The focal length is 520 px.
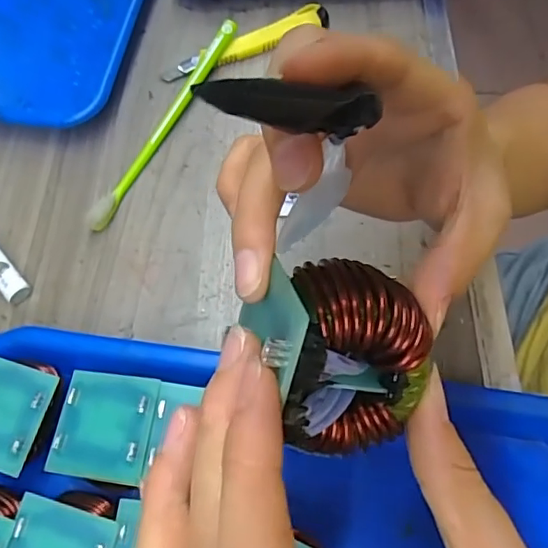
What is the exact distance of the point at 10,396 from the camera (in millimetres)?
265

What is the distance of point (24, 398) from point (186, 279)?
0.112 m

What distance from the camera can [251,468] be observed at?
0.366 feet

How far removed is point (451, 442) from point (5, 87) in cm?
39.6

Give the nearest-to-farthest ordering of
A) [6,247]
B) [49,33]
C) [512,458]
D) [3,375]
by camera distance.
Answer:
[3,375] < [512,458] < [6,247] < [49,33]

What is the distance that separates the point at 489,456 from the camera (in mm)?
300

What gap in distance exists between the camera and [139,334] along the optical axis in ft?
1.060

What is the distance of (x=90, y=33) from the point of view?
1.303ft

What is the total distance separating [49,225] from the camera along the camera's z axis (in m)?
0.343

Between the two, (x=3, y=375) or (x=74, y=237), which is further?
(x=74, y=237)

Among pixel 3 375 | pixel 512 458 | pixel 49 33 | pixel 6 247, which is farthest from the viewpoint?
pixel 49 33

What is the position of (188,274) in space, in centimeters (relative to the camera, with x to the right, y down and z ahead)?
(-5.5, -0.2, 33.4)

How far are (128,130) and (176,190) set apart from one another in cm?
6.2

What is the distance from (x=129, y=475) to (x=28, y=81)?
1.005 ft

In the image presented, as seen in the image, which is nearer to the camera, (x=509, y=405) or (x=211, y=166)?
(x=509, y=405)

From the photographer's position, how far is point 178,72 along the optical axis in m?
0.377

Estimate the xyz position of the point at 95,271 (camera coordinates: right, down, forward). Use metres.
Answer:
(-0.115, -0.003, 0.333)

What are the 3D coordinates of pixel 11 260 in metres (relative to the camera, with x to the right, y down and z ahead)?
(-0.168, -0.010, 0.327)

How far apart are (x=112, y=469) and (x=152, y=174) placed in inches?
7.40

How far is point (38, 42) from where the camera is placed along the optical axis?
15.82 inches

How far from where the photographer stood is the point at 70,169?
1.171ft

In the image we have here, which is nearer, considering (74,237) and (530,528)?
(530,528)

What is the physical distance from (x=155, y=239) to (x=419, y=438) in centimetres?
23.5
